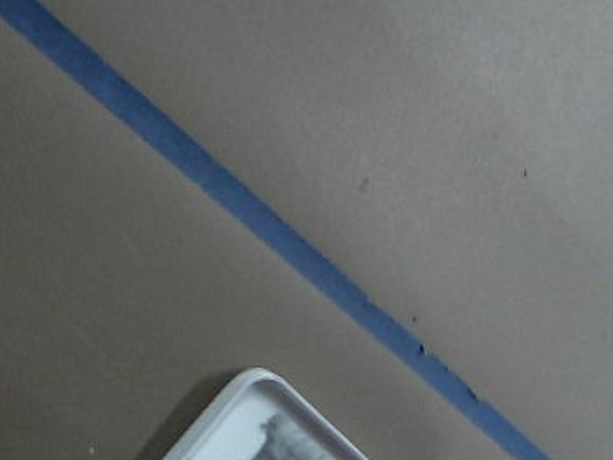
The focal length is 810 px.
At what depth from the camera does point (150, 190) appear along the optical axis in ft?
0.79

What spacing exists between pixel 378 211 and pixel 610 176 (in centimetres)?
11.3

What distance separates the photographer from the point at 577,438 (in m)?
0.34

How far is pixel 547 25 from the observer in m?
0.30

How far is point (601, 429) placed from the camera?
13.77 inches

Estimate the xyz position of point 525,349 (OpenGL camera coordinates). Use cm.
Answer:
(8.7, -4.7, -32.2)

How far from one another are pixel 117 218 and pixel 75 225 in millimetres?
12

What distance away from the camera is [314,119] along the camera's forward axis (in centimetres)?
26.3

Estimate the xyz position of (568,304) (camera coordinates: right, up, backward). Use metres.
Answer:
(0.106, -0.030, -0.329)

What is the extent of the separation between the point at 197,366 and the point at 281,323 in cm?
3.1

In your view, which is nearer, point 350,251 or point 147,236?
point 147,236

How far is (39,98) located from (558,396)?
234mm

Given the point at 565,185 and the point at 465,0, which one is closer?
the point at 465,0

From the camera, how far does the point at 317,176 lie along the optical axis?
266mm

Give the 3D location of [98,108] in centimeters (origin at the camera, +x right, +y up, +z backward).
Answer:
(-5.9, 3.4, -23.0)

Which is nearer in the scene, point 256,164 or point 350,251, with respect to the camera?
point 256,164

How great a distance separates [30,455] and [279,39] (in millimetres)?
145

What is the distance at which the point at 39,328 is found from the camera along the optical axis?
0.23m

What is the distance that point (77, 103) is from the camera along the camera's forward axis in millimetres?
227

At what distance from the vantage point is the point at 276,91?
255 mm

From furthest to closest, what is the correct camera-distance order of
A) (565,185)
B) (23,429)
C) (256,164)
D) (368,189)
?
(565,185) > (368,189) > (256,164) > (23,429)

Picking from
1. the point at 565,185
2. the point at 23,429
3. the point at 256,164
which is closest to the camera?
the point at 23,429

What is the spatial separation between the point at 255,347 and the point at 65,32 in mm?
113
